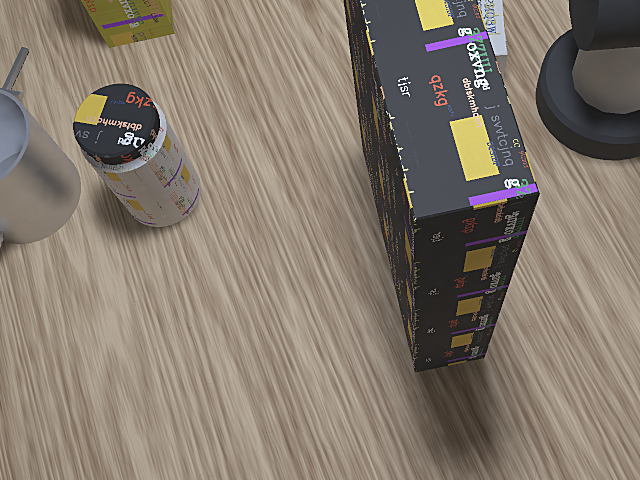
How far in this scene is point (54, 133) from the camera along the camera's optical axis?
2.338ft

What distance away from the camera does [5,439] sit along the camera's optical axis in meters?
0.614

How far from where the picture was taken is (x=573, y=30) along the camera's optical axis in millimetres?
562

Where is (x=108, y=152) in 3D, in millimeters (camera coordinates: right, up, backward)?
(-146, 60, -551)

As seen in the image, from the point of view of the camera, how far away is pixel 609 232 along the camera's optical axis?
622 mm

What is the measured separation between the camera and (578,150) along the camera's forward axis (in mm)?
642

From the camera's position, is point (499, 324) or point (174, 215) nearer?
point (499, 324)

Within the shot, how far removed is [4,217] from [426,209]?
1.358 ft

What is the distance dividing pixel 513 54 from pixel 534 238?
0.561 ft

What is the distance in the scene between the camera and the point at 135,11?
0.701m

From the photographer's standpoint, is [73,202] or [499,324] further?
[73,202]

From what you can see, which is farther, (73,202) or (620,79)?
(73,202)

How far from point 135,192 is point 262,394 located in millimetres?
179

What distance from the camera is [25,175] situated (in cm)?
60.2

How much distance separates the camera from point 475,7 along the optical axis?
0.365 meters

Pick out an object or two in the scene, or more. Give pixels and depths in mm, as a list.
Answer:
- hex key (15, 74): 735 mm

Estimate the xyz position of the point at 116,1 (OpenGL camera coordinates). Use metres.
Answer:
(-0.174, 0.204, -0.686)

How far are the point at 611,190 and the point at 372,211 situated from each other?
190 mm
